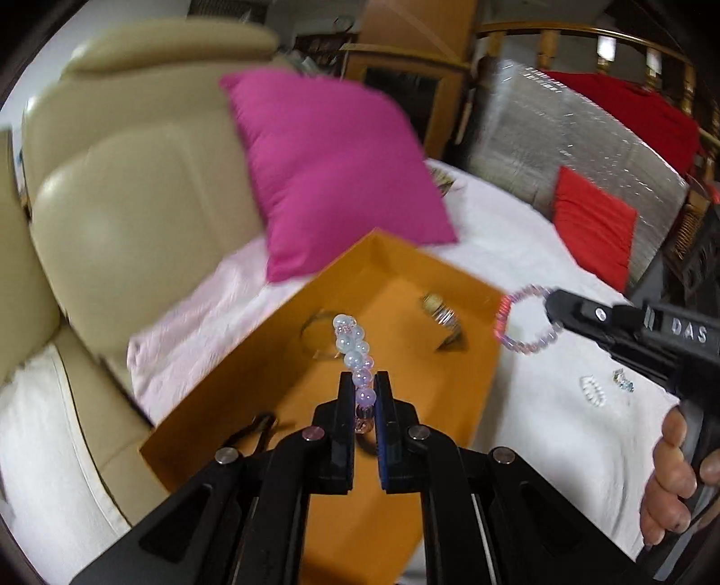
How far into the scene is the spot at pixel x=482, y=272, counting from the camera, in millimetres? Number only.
462

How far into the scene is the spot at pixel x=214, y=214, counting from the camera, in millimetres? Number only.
318

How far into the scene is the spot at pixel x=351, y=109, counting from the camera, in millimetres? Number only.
345

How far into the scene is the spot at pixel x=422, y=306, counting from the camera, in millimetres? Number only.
353

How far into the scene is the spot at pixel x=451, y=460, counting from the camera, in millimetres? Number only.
64

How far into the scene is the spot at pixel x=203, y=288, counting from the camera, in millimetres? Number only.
314

